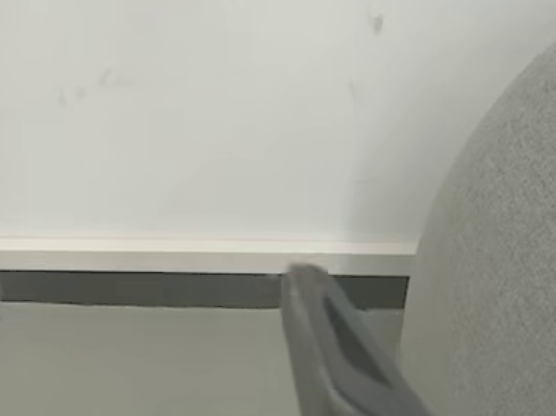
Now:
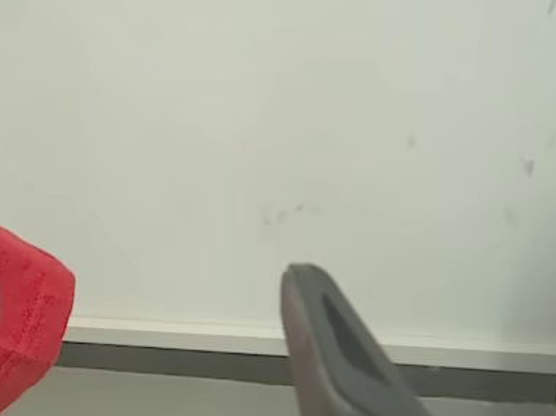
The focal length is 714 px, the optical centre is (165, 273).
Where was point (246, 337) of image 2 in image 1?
[53, 251]
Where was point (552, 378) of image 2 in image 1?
[400, 283]
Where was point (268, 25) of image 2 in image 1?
out of view
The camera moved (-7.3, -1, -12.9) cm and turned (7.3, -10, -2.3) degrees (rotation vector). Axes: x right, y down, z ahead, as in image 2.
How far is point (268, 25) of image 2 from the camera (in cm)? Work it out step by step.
Match in image 1: out of view, so can't triangulate
Depth by eye ≈ 54.9 cm
